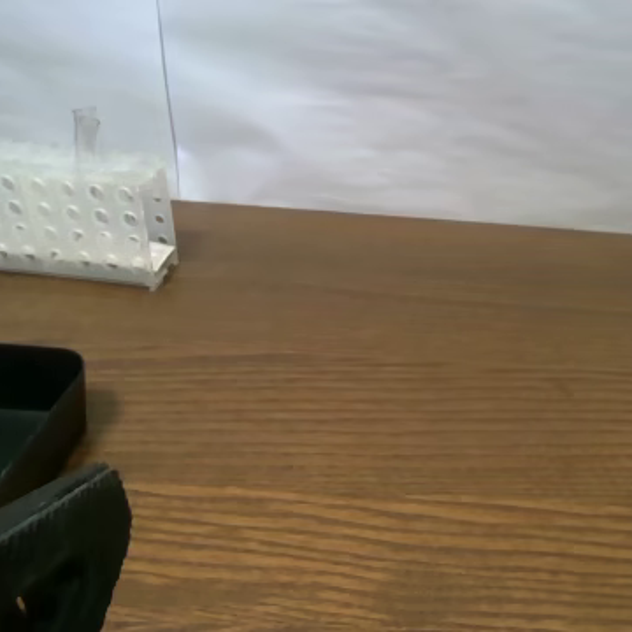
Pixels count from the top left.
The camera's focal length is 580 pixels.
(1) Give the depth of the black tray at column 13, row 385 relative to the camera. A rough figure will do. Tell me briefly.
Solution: I'd estimate 13 inches.
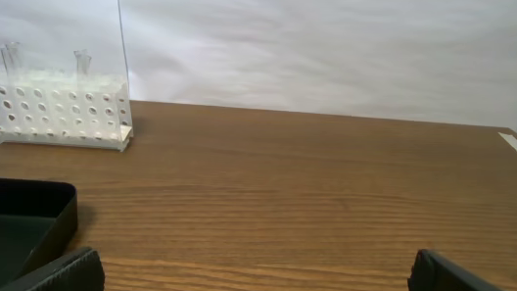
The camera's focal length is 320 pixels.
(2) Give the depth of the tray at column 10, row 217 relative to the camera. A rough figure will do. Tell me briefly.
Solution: I'd estimate 13 inches.
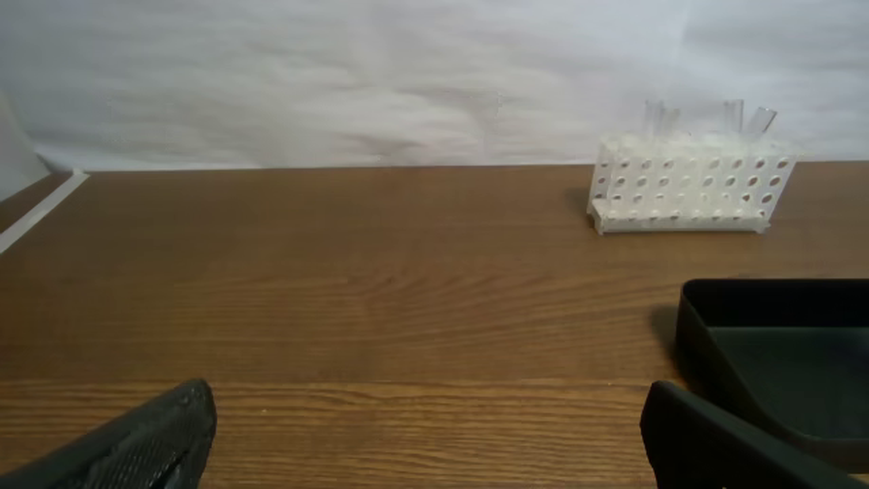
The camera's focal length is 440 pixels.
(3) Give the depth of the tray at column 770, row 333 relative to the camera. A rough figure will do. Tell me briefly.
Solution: I'd estimate 13 inches.
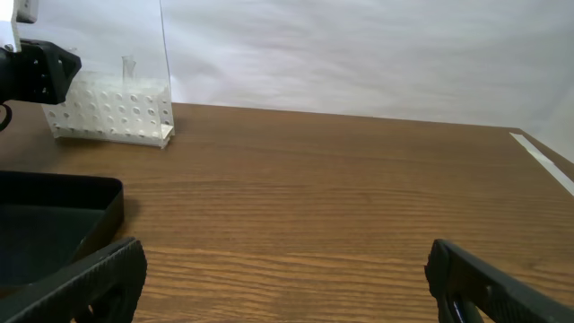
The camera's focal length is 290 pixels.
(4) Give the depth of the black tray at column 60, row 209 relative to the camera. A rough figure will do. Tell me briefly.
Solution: I'd estimate 13 inches.
